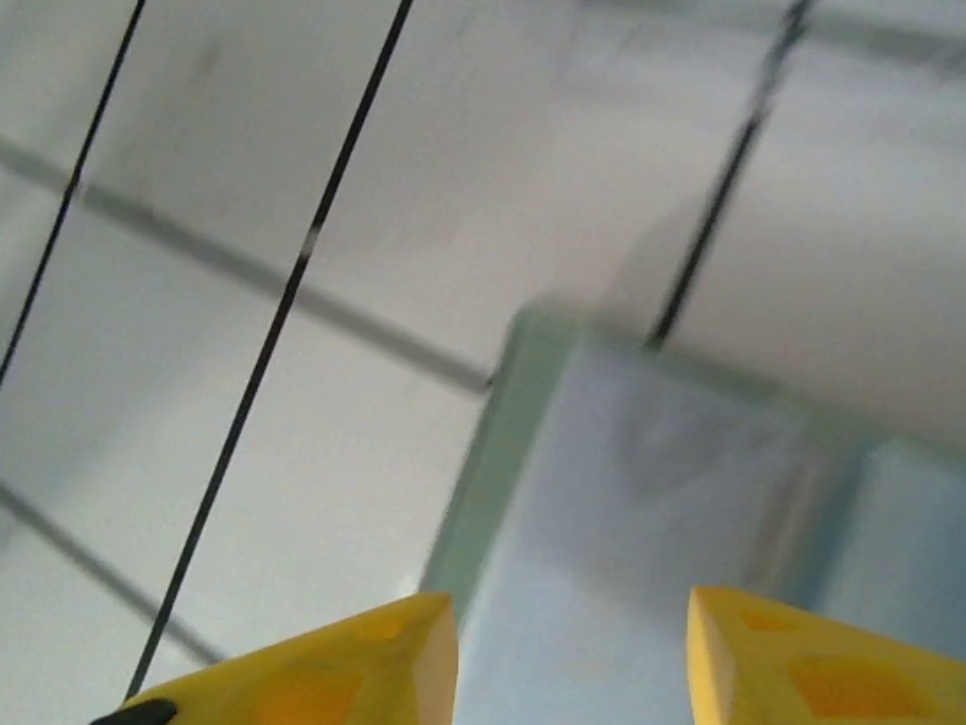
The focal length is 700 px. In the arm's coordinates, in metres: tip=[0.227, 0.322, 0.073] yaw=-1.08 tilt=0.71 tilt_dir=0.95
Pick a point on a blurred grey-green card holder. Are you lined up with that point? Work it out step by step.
Blurred grey-green card holder: pixel (695, 524)
Spot straight below the gripper: (655, 578)
Gap right in the image ≈ 0.009 m
Gap up in the image ≈ 0.011 m
Image right, in the arm's axes = (cos(yaw), sin(yaw)) = (cos(-1.08), sin(-1.08)) = (0.471, -0.882)
Image up, in the arm's axes = (-sin(yaw), cos(yaw)) = (0.882, 0.471)
Move = gap right * image right + gap up * image up = 0.009 * (0.471, -0.882) + 0.011 * (0.882, 0.471) = (0.014, -0.003) m
Target = tip + move = (0.227, 0.322) + (0.014, -0.003) = (0.241, 0.319) m
Length of the move = sqrt(0.014^2 + (-0.003)^2) = 0.014 m
Lined up (within 0.02 m)? 0.014 < 0.02, so yes
